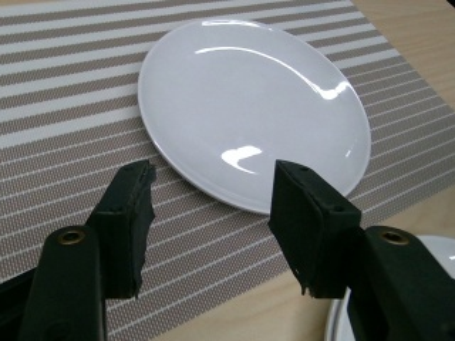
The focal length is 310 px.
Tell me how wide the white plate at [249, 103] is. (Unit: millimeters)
In reality, the white plate at [249, 103] is 198 mm wide.
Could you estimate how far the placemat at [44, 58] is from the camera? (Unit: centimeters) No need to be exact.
The placemat at [44, 58] appears at a camera distance of 26 cm.
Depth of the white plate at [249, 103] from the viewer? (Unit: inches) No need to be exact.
From the lens, the white plate at [249, 103] is about 11 in away.
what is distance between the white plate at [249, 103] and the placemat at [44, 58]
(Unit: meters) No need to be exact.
The distance of the white plate at [249, 103] from the placemat at [44, 58] is about 0.18 m.
